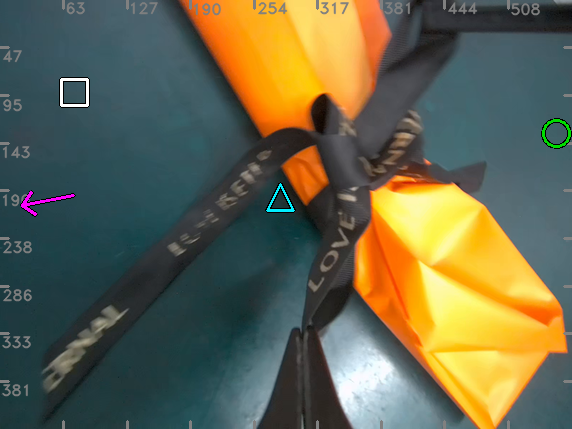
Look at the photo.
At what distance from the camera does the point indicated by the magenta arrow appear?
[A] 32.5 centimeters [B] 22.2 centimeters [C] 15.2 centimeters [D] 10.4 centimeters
[C] 15.2 centimeters

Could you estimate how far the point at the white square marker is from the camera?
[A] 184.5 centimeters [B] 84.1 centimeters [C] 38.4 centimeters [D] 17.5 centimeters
[D] 17.5 centimeters

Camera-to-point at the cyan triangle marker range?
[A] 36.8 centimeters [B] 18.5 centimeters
[B] 18.5 centimeters

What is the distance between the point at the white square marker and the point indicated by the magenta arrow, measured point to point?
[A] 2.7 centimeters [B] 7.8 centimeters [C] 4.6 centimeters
[B] 7.8 centimeters

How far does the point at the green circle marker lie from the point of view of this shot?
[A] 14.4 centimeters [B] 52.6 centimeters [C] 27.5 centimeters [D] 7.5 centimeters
[C] 27.5 centimeters

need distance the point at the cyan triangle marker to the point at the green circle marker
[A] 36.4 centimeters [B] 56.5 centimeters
[A] 36.4 centimeters

